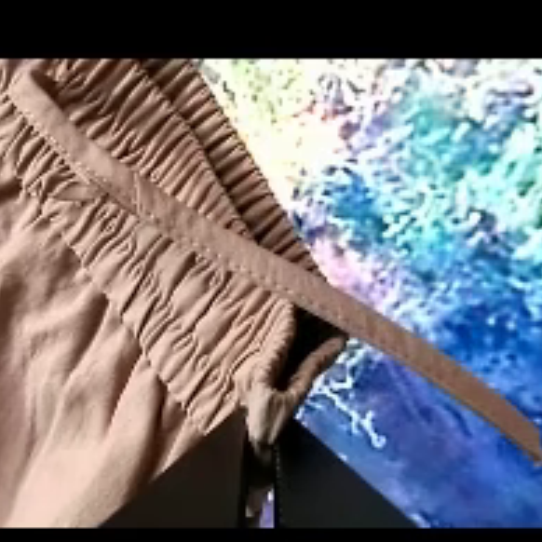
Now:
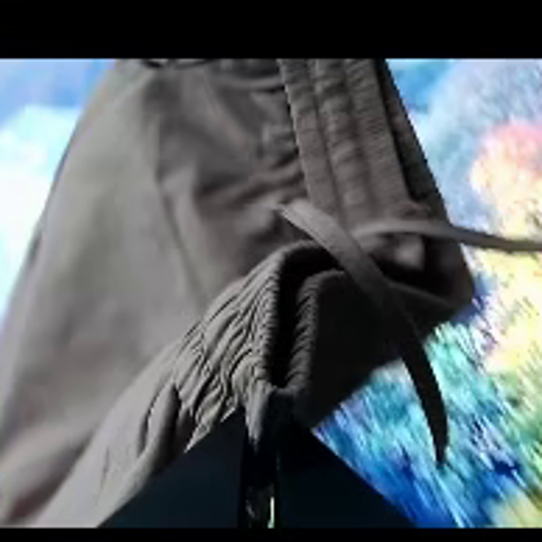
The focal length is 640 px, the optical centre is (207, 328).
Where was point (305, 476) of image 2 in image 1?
on the gripper
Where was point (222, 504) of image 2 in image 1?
on the gripper
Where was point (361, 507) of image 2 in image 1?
on the gripper
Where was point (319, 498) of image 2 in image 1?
on the gripper
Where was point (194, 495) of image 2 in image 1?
on the gripper
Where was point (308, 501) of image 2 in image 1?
on the gripper
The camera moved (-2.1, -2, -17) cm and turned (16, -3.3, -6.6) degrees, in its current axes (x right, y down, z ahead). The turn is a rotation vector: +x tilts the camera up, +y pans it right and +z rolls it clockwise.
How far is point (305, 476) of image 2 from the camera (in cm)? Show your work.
In image 1: it moves with the camera, so can't triangulate
Depth by eye ≈ 12.2 cm
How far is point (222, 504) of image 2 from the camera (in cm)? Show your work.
In image 1: it moves with the camera, so can't triangulate
Depth by eye ≈ 11.1 cm
